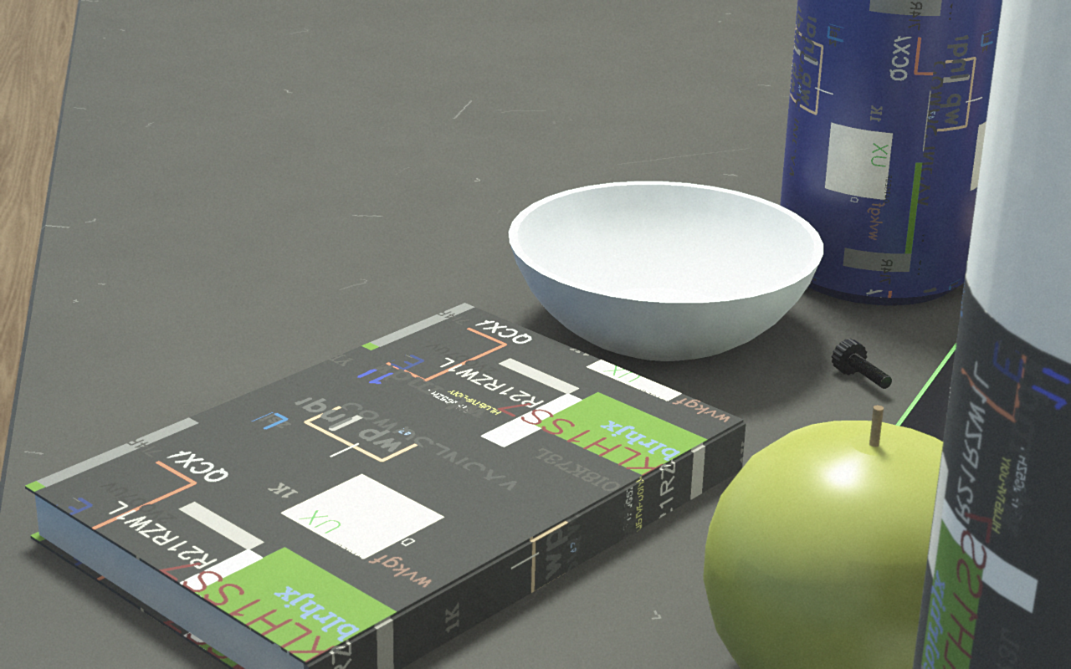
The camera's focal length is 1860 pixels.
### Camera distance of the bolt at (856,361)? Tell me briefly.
25.3 in from the camera.

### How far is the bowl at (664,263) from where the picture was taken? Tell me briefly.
27.9 in from the camera.

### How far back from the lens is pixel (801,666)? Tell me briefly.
Pixel (801,666) sits about 17.4 in away.

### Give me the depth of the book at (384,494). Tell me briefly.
Roughly 21.1 in from the viewpoint.

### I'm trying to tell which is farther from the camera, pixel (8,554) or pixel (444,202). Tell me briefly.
Pixel (444,202) lies farther out.

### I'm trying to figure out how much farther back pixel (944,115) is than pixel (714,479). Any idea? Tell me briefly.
Depth difference is 3.5 in.

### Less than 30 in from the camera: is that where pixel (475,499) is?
yes

